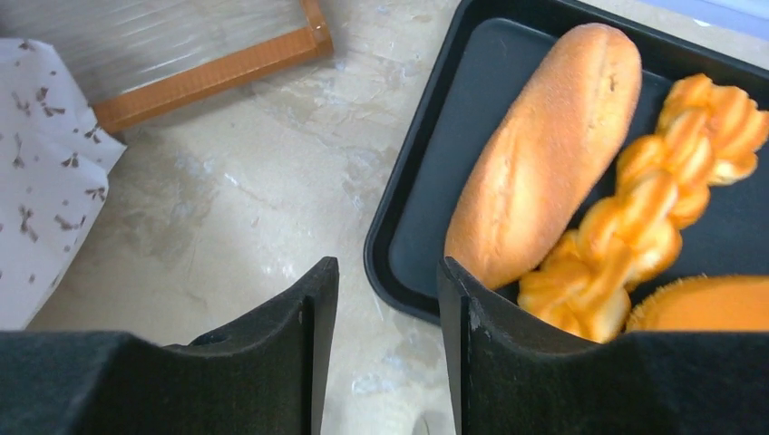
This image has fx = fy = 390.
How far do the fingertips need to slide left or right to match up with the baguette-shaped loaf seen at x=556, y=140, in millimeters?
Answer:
right: 100 millimeters
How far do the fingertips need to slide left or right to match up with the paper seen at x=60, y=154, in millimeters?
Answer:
left: 175 millimeters
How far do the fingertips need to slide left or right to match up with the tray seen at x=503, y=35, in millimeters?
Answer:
right: 85 millimeters
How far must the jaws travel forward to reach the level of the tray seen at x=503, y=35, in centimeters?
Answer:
20.9 centimeters
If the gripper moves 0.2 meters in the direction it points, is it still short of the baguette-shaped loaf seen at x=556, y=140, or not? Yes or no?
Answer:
no
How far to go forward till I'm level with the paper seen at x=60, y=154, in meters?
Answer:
0.076 meters
